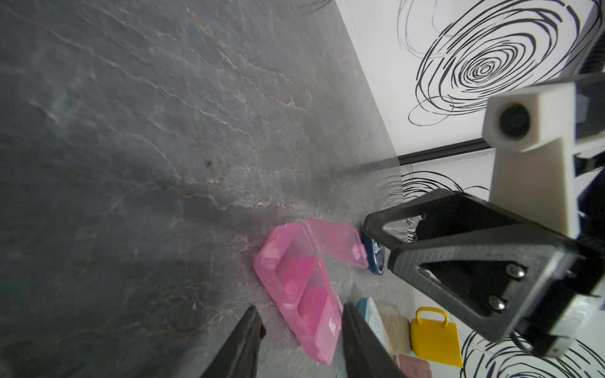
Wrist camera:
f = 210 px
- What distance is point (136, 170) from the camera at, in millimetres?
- Approx. 81 mm
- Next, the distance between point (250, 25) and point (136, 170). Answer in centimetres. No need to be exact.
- Approx. 13 cm
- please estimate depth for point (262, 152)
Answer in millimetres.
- Approx. 145 mm
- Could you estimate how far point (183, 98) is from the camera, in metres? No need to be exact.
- Approx. 0.10 m
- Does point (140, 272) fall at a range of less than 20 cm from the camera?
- Yes
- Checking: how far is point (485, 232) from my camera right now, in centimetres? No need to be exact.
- Approx. 12 cm
